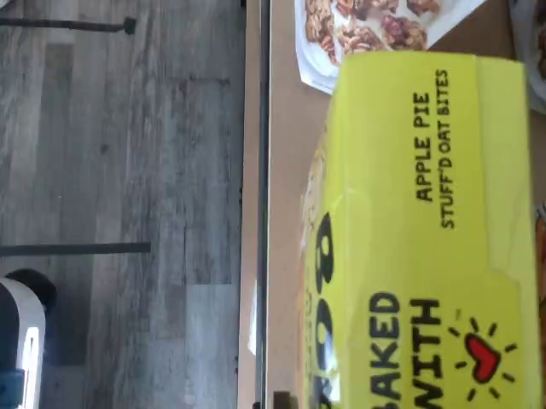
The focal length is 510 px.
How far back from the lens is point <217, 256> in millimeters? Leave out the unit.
992
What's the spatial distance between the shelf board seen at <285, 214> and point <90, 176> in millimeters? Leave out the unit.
816
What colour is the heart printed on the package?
The heart is red.
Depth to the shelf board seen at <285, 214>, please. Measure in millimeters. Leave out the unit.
278
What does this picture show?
A yellow box of apple pie stuffed oat bites is seen close up above a tan surface, with other food packaging nearby and a grey wood-look floor to the left.
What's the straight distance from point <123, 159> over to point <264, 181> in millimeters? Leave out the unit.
786
